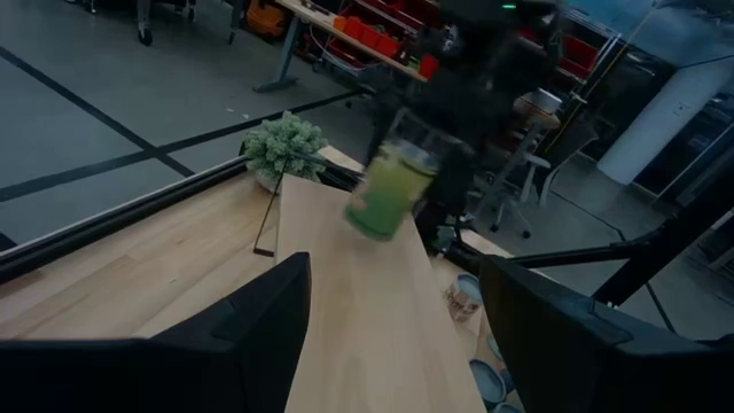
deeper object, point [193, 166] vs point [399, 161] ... point [193, 166]
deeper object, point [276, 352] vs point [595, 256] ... point [595, 256]
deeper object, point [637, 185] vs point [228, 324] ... point [637, 185]
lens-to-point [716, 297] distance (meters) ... 3.88
